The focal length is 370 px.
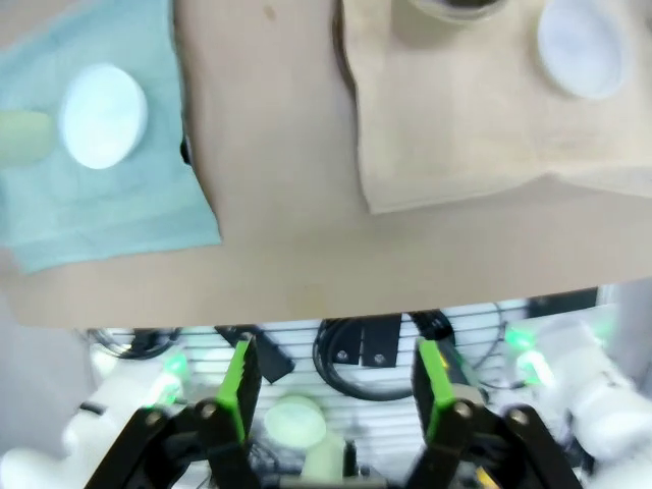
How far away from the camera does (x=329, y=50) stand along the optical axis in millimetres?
344

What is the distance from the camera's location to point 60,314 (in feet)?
1.62

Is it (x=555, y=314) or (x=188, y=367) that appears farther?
(x=188, y=367)

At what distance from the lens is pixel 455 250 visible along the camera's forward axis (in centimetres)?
39.8

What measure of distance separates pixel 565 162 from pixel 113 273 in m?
0.58

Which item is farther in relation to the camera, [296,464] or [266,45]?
[296,464]

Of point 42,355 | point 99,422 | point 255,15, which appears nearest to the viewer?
point 255,15

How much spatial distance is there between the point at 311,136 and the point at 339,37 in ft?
0.36

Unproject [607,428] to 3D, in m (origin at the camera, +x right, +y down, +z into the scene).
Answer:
(0.370, 0.235, 0.347)

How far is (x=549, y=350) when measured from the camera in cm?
52.7

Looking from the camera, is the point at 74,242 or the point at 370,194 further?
the point at 74,242

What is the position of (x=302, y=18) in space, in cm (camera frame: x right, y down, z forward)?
(-2.7, -24.2, 33.4)

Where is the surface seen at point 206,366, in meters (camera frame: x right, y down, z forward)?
(-0.231, 0.221, 0.658)

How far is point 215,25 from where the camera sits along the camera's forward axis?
1.122 ft

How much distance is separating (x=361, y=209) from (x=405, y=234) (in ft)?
0.18

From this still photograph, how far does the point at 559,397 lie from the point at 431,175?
16.27 inches

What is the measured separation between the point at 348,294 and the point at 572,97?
1.134ft

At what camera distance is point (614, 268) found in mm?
382

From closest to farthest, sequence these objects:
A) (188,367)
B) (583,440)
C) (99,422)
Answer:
(583,440) < (99,422) < (188,367)

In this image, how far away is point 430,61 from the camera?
33.0cm

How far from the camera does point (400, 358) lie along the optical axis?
604 mm

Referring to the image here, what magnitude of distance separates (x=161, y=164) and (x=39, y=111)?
23.1 cm

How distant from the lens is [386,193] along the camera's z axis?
0.37 meters
